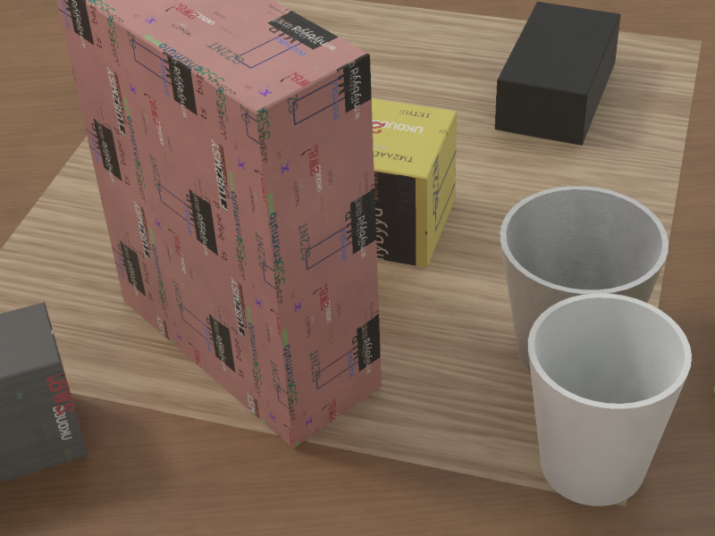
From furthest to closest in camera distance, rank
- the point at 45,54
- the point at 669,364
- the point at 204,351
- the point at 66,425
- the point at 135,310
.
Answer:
the point at 45,54, the point at 135,310, the point at 204,351, the point at 66,425, the point at 669,364

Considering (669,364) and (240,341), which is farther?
(240,341)

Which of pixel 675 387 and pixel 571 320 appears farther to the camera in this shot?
pixel 571 320

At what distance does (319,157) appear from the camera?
1.775ft

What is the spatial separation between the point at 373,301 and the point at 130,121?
0.488 feet

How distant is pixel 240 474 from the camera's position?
630mm

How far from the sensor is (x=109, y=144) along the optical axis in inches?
24.83

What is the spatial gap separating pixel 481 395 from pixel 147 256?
0.633 ft

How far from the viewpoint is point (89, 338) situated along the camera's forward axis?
70.7cm

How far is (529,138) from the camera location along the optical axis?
0.834 metres

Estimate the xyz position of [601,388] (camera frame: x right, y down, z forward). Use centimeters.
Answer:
(12.3, 6.1, 62.6)

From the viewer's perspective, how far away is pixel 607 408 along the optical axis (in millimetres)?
543

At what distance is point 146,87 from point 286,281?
10.9cm

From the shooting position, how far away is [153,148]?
0.593m

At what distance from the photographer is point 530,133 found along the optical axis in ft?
2.732

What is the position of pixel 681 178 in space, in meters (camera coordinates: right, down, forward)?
(0.208, -0.058, 0.796)

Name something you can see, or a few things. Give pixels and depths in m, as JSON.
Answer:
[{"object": "box", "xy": [557, 72], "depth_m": 0.817}]

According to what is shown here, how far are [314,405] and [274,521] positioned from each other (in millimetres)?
63
